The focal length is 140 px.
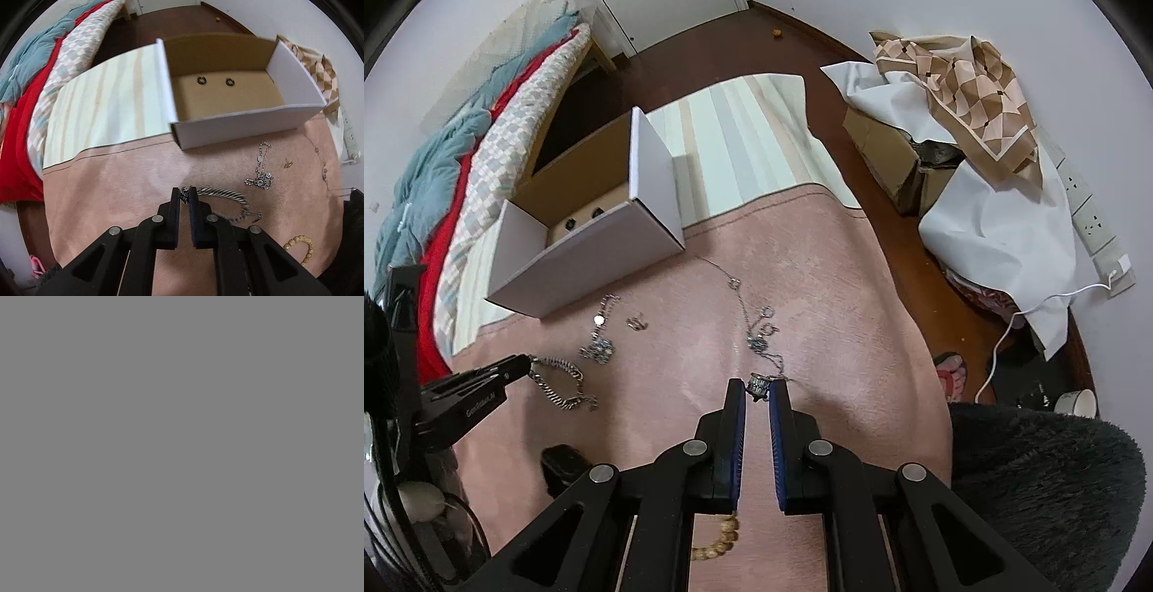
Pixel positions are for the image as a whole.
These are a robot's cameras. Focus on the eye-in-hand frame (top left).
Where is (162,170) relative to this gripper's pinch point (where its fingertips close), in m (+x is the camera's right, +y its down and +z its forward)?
(-0.023, -0.016, 0.027)

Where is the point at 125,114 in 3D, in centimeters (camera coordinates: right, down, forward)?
(-8.1, -5.5, 17.8)

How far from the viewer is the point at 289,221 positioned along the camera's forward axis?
0.422 feet

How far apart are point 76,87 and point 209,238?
352 millimetres

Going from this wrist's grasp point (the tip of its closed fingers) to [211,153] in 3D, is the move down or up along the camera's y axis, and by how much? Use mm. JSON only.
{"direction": "up", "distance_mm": 35}

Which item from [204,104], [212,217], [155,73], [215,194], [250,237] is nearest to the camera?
[250,237]

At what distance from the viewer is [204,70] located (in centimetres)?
18.4

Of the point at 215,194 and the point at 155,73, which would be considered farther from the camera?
the point at 155,73

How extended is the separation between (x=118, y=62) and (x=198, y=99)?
0.627ft

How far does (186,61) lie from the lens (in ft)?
0.54

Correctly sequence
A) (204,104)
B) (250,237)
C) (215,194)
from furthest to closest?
(204,104) > (215,194) > (250,237)

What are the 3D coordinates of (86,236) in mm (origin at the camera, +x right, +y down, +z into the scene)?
(-140, 119, 140)

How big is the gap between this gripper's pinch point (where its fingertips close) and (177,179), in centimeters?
2.5

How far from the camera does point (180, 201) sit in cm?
14.9

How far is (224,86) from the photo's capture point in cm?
18.0

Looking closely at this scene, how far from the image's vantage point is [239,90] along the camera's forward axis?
0.18m

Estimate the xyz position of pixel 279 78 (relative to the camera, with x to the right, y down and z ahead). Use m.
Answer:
(0.155, -0.122, 0.159)

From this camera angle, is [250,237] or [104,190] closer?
[250,237]

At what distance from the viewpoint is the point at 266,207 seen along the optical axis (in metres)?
0.14

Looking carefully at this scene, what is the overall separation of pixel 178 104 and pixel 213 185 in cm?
11.0

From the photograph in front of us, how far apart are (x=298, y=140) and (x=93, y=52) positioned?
625 mm

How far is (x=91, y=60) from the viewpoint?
0.33 meters

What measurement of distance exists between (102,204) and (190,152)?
0.13 m

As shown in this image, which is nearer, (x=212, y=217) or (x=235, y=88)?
(x=212, y=217)

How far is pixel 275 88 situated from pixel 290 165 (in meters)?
0.13

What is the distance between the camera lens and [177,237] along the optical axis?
7.3 cm

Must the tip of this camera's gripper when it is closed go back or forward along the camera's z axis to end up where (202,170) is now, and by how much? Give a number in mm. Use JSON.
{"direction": "forward", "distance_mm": 24}
